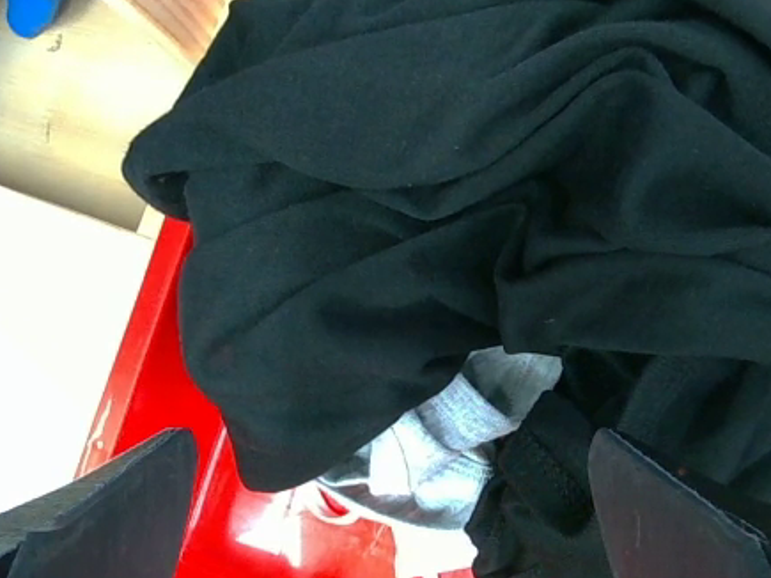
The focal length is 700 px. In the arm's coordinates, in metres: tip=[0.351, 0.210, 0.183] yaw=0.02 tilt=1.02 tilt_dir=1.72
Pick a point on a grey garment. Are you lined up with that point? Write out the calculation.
Grey garment: at (420, 474)
Spot straight below the gripper: (447, 449)
Offset right in the picture ≈ -0.010 m
Offset up in the picture ≈ -0.008 m
Picture right, in the arm's axes = (cos(yaw), sin(yaw)) = (cos(0.02), sin(0.02)) = (1.000, 0.020)
Picture up, in the arm's axes = (-sin(yaw), cos(yaw)) = (-0.020, 1.000)
Move = offset right · picture right + offset up · picture up = -0.010 · (1.000, 0.020) + (-0.008) · (-0.020, 1.000) = (-0.010, -0.008) m
New position = tip + move = (0.351, 0.210) + (-0.010, -0.008) = (0.341, 0.202) m
Distance to move = √((-0.010)² + (-0.008)²) = 0.013 m
Lined up (within 0.02 m)? 0.013 < 0.02, so yes
